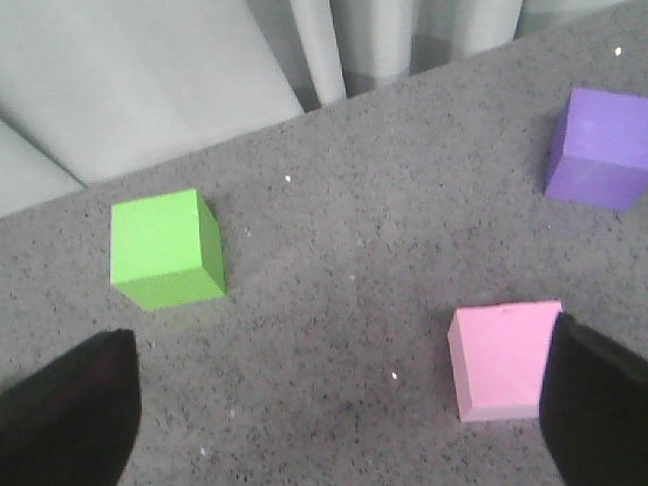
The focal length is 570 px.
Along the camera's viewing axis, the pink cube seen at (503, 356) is 33.1 cm out.
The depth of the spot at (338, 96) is 49.9 cm.
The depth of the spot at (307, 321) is 41.5 cm.
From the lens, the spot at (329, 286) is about 42.4 cm away.
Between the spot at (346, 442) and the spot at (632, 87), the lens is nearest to the spot at (346, 442).
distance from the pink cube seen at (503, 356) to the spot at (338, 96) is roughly 27.1 cm
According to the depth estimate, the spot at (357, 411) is 38.5 cm from the camera.
